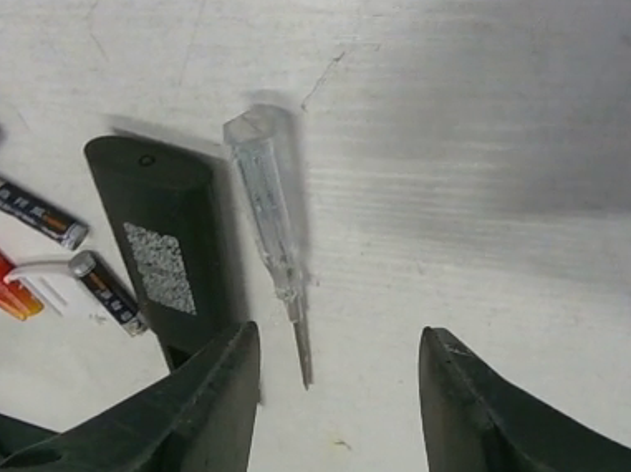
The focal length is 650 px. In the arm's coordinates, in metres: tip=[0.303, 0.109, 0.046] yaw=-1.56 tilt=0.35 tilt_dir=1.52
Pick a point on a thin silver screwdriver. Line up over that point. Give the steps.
Thin silver screwdriver: at (259, 139)
Spot straight below the gripper: (390, 218)
Error right in the image ≈ -0.032 m
Error up in the image ≈ 0.024 m
Image right, in the arm's axes = (cos(yaw), sin(yaw)) = (cos(-1.56), sin(-1.56)) = (0.011, -1.000)
Image up, in the arm's axes = (-sin(yaw), cos(yaw)) = (1.000, 0.011)
Move = error right · image right + error up · image up = -0.032 · (0.011, -1.000) + 0.024 · (1.000, 0.011) = (0.024, 0.032) m
New position = tip + move = (0.303, 0.109) + (0.024, 0.032) = (0.327, 0.141) m
Distance to move = √(0.024² + 0.032²) = 0.040 m
Lined up to begin with (within 0.02 m)? 0.040 ≥ 0.02, so no
